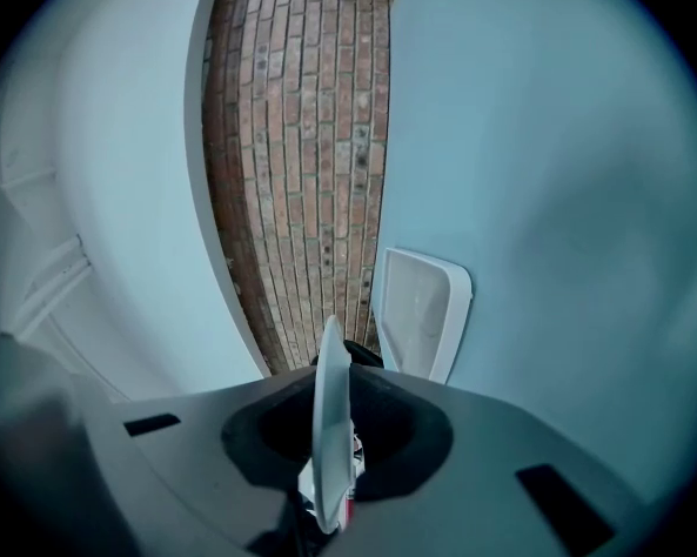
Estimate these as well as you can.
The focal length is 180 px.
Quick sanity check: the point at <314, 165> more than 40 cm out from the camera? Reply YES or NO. YES
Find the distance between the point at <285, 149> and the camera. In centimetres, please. 52 cm
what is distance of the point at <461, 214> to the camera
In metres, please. 0.19 m
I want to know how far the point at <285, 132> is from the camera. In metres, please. 0.49 m
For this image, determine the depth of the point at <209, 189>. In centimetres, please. 57 cm
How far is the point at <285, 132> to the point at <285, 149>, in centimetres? 6 cm
